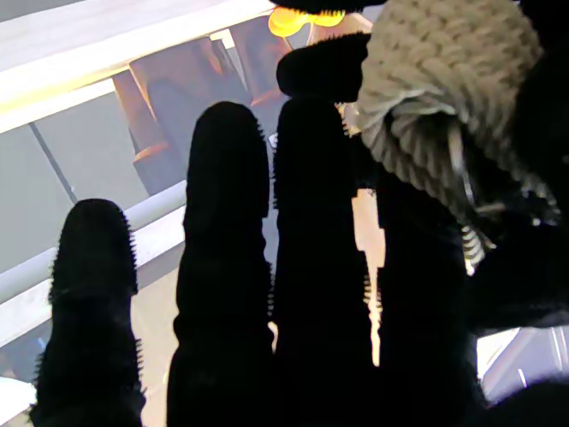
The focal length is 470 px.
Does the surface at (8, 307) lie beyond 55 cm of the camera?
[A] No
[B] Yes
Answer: A
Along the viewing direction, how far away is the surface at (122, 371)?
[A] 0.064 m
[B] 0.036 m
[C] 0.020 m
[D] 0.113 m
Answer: D
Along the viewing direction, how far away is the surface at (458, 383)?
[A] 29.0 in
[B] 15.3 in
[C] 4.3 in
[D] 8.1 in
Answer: C
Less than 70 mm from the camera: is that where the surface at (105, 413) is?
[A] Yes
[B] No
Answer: B
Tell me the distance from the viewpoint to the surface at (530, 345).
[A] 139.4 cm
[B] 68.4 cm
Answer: B
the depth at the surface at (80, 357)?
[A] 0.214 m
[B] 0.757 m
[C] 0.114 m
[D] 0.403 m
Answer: C
